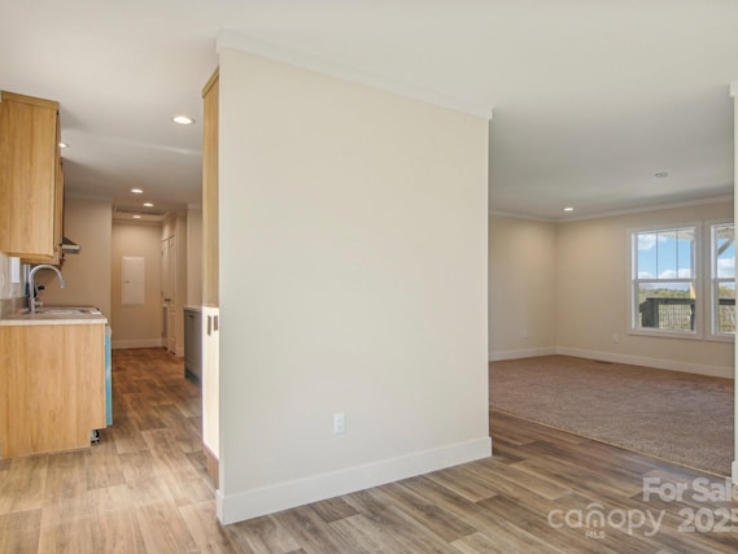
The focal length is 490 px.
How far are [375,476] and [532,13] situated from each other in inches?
98.0

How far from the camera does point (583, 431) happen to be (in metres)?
3.93

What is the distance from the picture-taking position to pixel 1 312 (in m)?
3.36

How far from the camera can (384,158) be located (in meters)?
2.88

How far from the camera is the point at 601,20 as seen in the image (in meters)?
2.24

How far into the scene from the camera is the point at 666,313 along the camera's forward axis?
711 centimetres

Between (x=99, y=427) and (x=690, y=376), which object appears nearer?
(x=99, y=427)

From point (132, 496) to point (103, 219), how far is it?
508 cm

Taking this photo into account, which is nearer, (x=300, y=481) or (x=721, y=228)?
(x=300, y=481)

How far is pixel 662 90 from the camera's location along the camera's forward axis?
303 centimetres

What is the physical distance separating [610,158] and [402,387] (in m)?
3.20

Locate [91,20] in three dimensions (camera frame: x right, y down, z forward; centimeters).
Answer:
(-127, -118, 222)

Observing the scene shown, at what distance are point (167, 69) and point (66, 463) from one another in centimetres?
255

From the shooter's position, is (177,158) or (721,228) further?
(721,228)

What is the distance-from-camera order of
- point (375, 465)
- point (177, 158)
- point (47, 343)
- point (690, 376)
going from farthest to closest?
point (690, 376) > point (177, 158) > point (47, 343) > point (375, 465)

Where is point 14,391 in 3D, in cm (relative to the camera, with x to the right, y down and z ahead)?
(-236, 76, 322)

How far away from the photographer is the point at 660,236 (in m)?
7.19

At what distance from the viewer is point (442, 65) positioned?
2.71m

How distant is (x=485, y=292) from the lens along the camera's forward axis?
3.36 m

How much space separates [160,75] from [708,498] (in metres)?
3.88

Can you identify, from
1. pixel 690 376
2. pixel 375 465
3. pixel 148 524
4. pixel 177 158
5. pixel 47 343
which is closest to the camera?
pixel 148 524

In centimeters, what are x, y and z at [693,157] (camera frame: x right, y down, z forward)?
(300, -111, 458)

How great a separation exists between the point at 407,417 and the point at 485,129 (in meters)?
1.98
